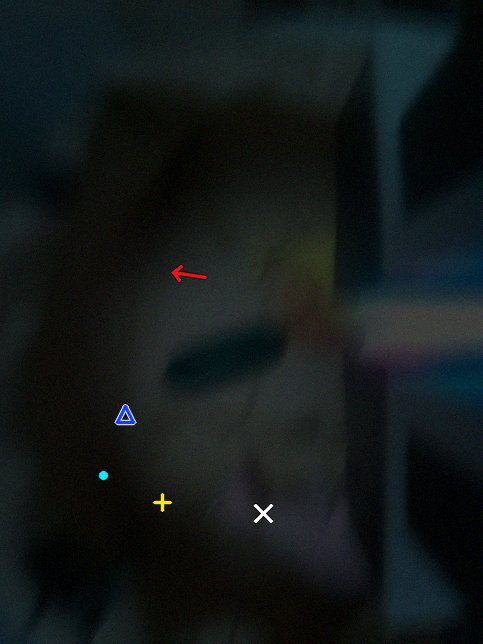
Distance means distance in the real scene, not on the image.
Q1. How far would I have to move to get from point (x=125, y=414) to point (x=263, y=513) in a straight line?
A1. 11.6 cm

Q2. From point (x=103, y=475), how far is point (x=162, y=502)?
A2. 4.7 cm

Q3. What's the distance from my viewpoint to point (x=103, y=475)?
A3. 21.8 cm

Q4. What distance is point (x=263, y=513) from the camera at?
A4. 20.4 cm

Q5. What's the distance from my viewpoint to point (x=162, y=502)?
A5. 23.3 cm

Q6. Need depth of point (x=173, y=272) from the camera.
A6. 23.5 cm

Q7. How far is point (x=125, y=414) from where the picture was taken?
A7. 23.6 cm

